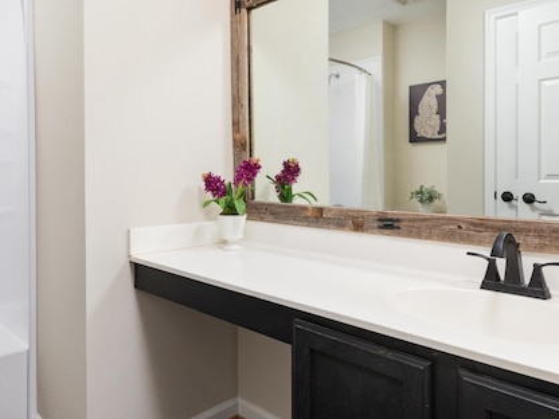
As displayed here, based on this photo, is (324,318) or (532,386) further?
(324,318)

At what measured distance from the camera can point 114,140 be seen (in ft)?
5.24

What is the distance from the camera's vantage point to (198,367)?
1.99 meters

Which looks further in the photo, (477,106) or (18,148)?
(18,148)

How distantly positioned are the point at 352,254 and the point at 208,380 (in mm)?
938

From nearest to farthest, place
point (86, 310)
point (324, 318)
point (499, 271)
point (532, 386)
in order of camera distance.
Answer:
point (532, 386), point (324, 318), point (499, 271), point (86, 310)

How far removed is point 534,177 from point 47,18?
1871mm

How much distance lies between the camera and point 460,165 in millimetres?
1463

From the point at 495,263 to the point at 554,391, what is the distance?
0.51 metres

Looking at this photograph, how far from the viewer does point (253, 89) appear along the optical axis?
6.62ft

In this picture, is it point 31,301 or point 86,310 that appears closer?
point 86,310

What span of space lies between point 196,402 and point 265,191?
39.3 inches

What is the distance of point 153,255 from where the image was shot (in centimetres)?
171

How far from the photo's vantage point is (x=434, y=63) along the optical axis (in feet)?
4.85

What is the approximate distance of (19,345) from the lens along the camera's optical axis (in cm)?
194

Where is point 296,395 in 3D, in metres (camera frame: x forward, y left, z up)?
(1.19, -0.04, -0.49)

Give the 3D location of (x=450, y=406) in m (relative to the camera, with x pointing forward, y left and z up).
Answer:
(0.94, -0.34, -0.39)

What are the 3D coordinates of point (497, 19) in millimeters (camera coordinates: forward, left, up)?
(1351, -650, 575)

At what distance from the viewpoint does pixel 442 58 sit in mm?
1461

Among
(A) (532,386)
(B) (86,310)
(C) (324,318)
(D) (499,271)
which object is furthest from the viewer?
(B) (86,310)

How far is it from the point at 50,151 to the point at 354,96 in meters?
1.25

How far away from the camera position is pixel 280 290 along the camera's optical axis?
1255 millimetres

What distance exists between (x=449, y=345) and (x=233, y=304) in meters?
0.65
